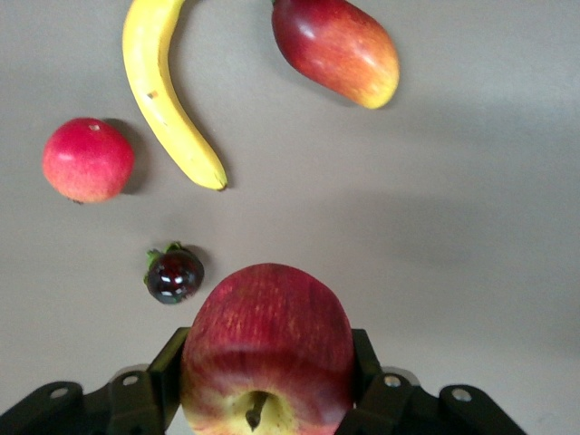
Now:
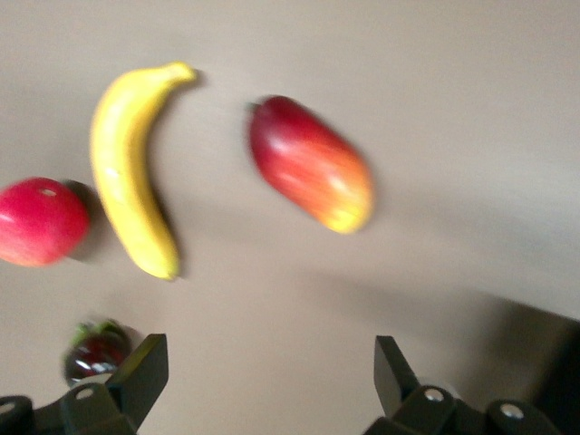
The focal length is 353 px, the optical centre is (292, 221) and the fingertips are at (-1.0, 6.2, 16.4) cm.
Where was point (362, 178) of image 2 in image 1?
[391, 51]
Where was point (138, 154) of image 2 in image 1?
[166, 73]
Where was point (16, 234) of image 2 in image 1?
[79, 170]
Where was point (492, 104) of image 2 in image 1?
out of view
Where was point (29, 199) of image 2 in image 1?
[82, 136]
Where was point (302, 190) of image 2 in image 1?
[336, 72]
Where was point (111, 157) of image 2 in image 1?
[144, 80]
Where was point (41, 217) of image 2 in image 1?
[96, 152]
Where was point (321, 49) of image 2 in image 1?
out of view
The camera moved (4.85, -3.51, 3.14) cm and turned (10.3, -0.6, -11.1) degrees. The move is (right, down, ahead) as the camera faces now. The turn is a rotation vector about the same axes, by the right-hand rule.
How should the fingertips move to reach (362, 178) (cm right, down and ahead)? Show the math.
In image 1: (391, 51)
Lens distortion: small
Without the rotation = (391, 51) rotated by (-10.3, 0.6, 11.1) degrees = (412, 144)
Shift in x = 412 − 362 = 50 px
Pixels from centre = 412 − 292 = 120 px
Depth = (focal length × move right − pixels from centre × move ahead) ÷ shift = (353 × 4.85 − 120 × 3.14) ÷ 50 = (1712.05 − 376.8) ÷ 50 = 1335.25 ÷ 50 = 26.7 cm
Right of the camera = (x − centre x) × depth ÷ focal length = (362 − 292) × 26.7 ÷ 353 = 5.3 cm
Down from the camera = (y − centre y) × depth ÷ focal length = (178 − 221) × 26.7 ÷ 353 = -3.3 cm
From the fingertips = (right, down, depth) − fingertips = (5.3, -3.3, 26.7) − (-1.0, 6.2, 16.4) = (6.3, -9.5, 10.3) cm
Between the fingers? no
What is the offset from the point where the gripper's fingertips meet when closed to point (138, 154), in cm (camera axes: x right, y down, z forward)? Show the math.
In image 1: (166, 73)
Lens distortion: small
Without the rotation = (166, 73) rotated by (-10.3, 0.6, 11.1) degrees = (201, 124)
Shift in x = 201 − 138 = 63 px
Pixels from centre = 201 − 292 = -91 px
Depth = (focal length × move right − pixels from centre × move ahead) ÷ shift = (353 × 4.85 − (-91) × 3.14) ÷ 63 = (1712.05 − (-285.74)) ÷ 63 = 1997.79 ÷ 63 = 31.7 cm
Right of the camera ≈ -14.0 cm
Down from the camera ≈ -6.1 cm
From the fingertips = (right, down, depth) − fingertips = (-14.0, -6.1, 31.7) − (-1.0, 6.2, 16.4) = (-13.0, -12.3, 15.3) cm
Between the fingers? no
